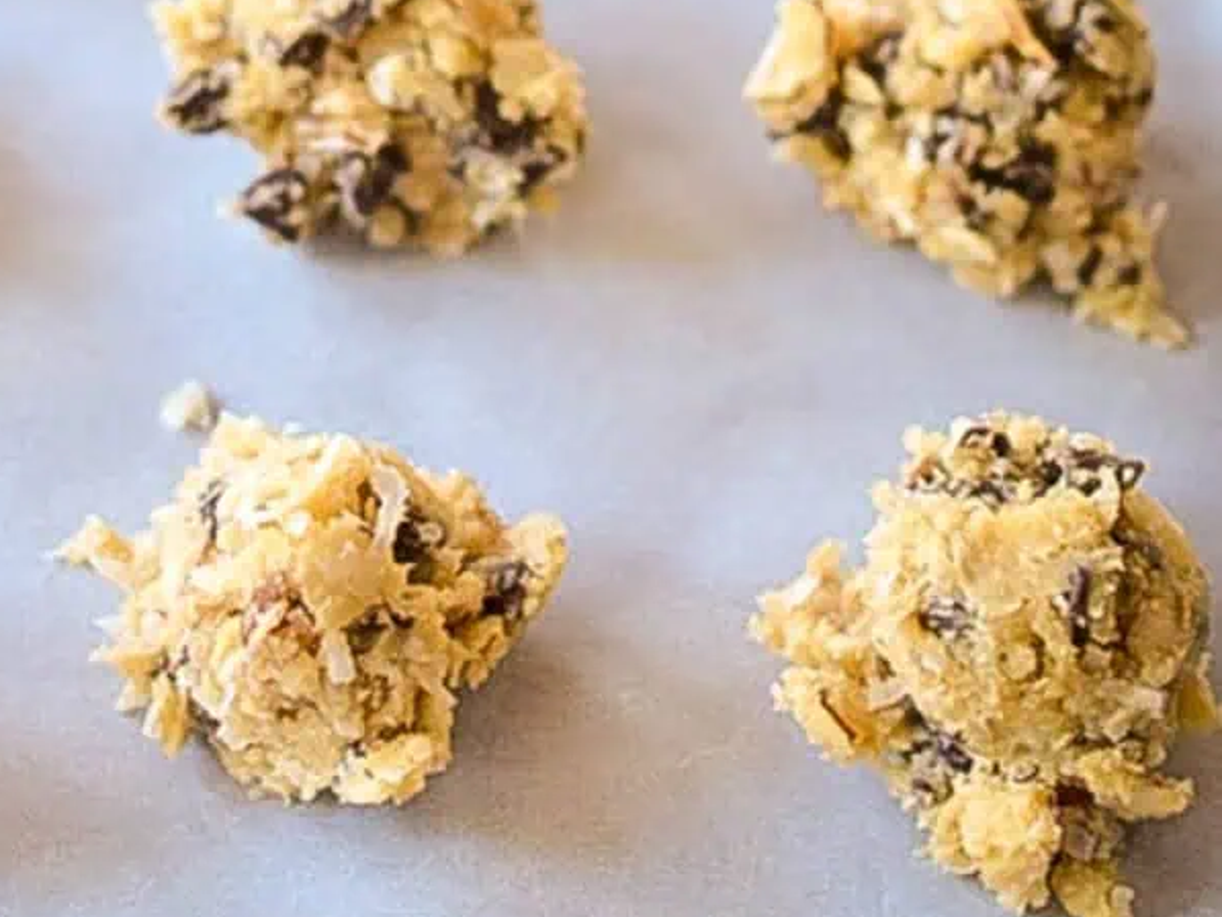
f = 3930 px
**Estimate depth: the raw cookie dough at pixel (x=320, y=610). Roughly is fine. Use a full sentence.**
The camera is separated from the raw cookie dough at pixel (x=320, y=610) by 0.37 meters.

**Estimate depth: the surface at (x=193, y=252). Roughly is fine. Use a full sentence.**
The camera is separated from the surface at (x=193, y=252) by 0.42 meters.

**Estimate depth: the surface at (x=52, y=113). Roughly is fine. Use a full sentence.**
The camera is separated from the surface at (x=52, y=113) by 0.44 meters.

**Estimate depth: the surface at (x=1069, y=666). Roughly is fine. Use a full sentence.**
The camera is separated from the surface at (x=1069, y=666) by 0.36 meters.

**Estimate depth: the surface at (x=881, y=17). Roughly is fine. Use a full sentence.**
The camera is separated from the surface at (x=881, y=17) by 0.42 meters.

